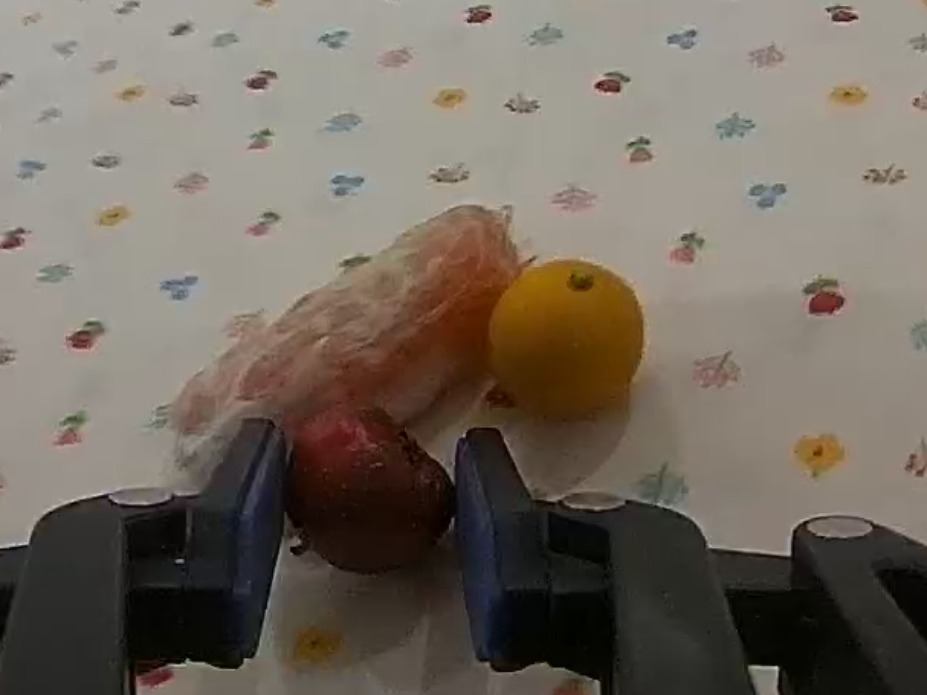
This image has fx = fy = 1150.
**Distance from camera: which is greater, the small yellow citrus near (570,323) or the red fruit near (365,494)?
[A] the red fruit [B] the small yellow citrus**
[B] the small yellow citrus

**The small yellow citrus near (570,323) — how wide is it in reality?
[A] 12 mm [B] 24 mm [C] 48 mm**
[B] 24 mm

**gripper aperture needed for the red fruit near (365,494)?**
24 mm.

